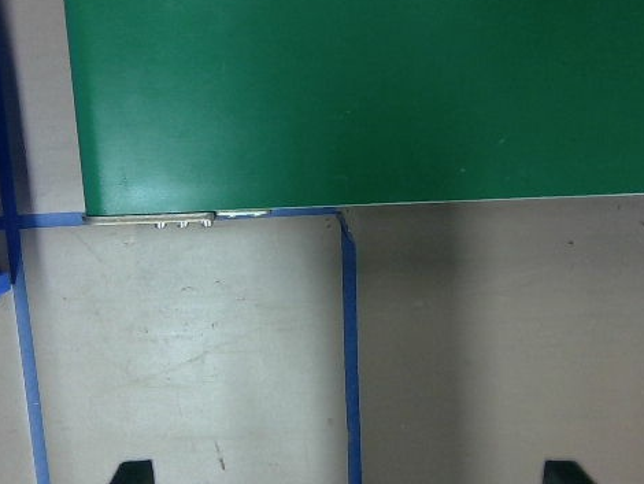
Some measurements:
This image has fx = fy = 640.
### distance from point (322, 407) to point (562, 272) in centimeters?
20.4

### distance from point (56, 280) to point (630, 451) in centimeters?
45.4

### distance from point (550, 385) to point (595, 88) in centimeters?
22.5

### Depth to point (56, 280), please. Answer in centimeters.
45.7

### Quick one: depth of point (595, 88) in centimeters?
38.0

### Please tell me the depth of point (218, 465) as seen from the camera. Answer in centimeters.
48.6

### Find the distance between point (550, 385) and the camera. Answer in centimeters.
48.4

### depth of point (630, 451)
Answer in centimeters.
49.7

